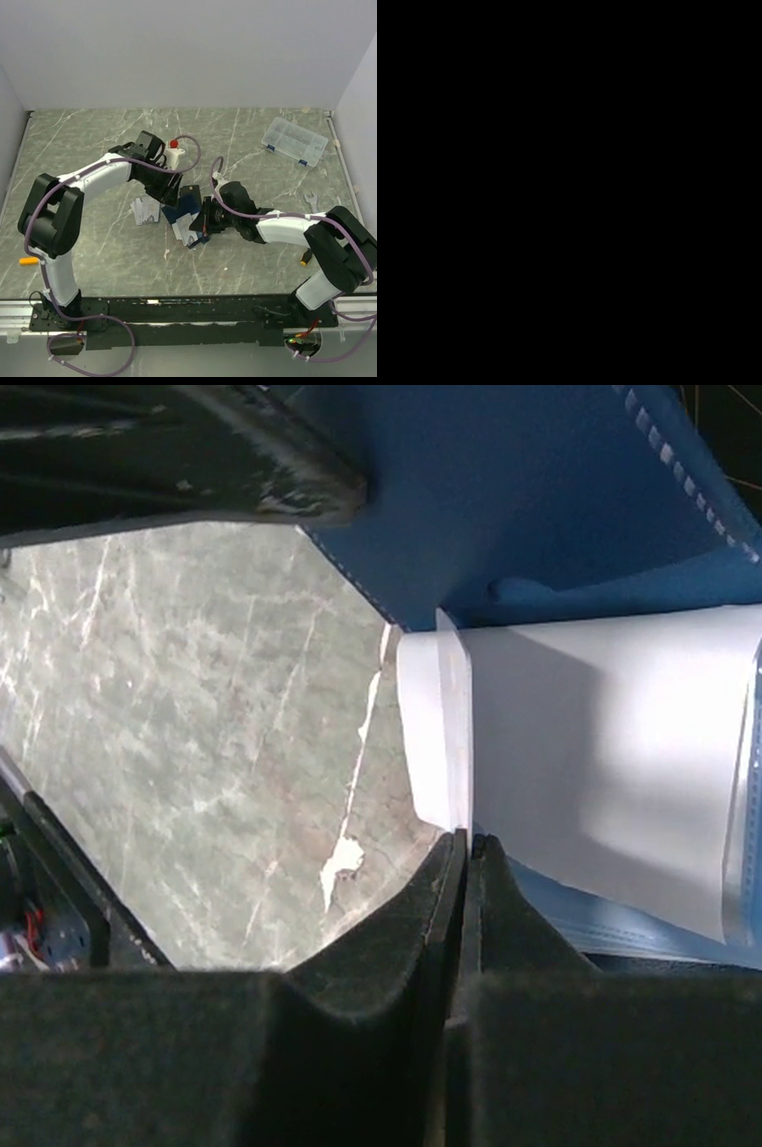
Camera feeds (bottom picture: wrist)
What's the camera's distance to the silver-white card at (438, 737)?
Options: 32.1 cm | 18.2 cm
18.2 cm
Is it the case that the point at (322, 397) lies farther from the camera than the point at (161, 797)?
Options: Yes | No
No
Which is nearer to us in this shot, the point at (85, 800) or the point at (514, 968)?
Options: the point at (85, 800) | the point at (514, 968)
the point at (514, 968)
